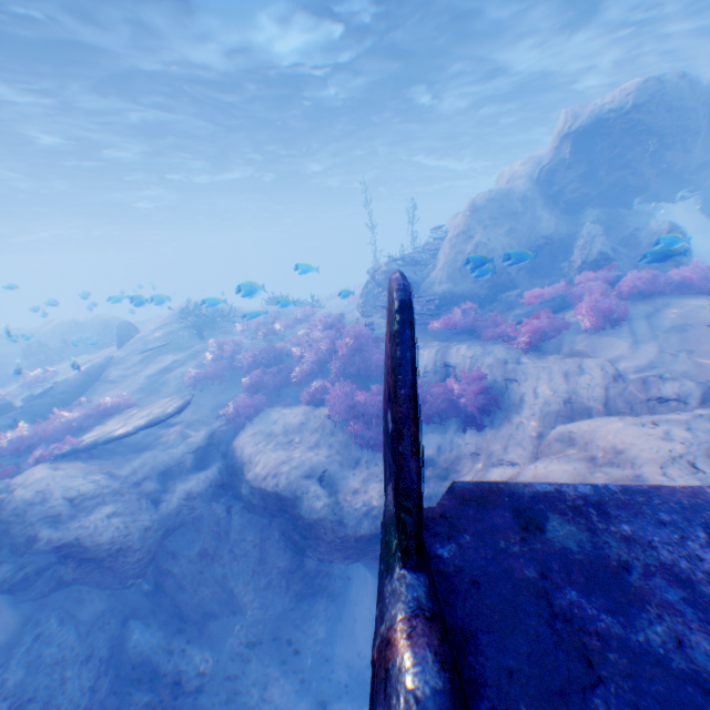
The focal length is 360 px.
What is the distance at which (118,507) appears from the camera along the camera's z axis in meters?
7.75

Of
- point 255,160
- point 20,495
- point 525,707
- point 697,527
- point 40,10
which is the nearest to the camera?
point 525,707

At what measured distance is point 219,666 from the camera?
8.77 meters

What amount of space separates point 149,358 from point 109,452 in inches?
230

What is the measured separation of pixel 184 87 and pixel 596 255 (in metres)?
18.3

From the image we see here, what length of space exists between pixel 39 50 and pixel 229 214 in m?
32.4

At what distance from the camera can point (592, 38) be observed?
53.5 ft

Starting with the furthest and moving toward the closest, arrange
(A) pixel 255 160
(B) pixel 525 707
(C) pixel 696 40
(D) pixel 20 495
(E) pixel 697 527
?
(A) pixel 255 160 → (C) pixel 696 40 → (D) pixel 20 495 → (E) pixel 697 527 → (B) pixel 525 707

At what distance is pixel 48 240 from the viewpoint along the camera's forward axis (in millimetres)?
45094

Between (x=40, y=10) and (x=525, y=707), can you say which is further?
(x=40, y=10)

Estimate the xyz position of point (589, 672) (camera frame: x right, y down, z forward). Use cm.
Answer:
(94, 127, 142)

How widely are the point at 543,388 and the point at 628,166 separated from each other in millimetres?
10296

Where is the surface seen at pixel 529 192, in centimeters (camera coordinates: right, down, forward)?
(691, -643, 1405)

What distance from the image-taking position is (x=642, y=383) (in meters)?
6.97

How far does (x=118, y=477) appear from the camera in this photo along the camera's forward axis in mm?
8398

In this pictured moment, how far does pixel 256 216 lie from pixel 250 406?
42.3 meters

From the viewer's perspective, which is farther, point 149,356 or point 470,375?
point 149,356

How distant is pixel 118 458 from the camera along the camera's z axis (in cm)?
914

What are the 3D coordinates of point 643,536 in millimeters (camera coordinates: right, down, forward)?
(1586, 995, 1948)

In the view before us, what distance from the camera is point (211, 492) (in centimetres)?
914

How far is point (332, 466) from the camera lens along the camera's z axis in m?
8.70

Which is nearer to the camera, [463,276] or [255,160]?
[463,276]

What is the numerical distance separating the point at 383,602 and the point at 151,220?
49.4 metres
